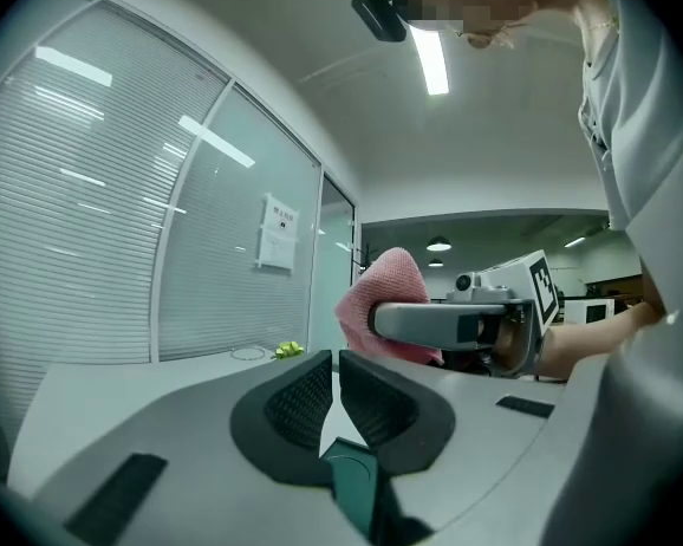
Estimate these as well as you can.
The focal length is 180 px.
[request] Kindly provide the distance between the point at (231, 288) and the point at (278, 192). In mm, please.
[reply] 680 mm
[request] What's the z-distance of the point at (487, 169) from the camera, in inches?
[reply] 68.9 in
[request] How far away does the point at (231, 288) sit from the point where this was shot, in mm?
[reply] 805 mm
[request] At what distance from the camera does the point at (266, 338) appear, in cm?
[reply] 100.2 cm
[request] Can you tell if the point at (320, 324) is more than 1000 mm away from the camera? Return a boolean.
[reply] True
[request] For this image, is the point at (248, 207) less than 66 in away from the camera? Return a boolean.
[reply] True
